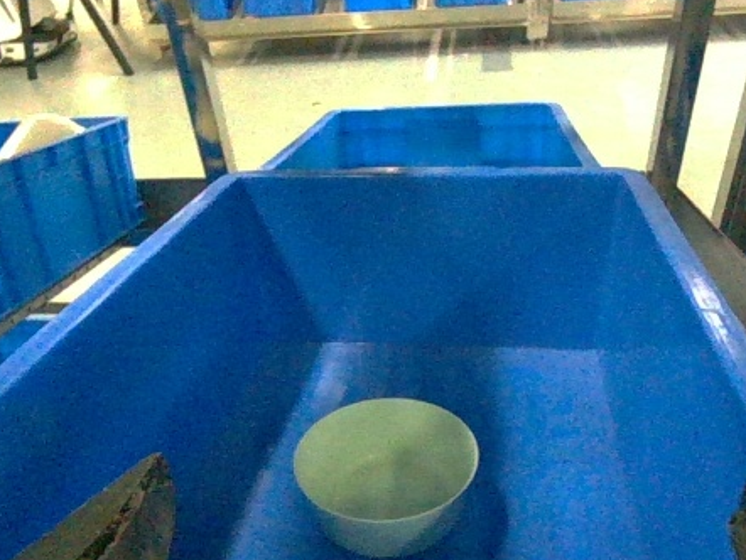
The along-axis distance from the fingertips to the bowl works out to 11.9 inches.
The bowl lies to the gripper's left.
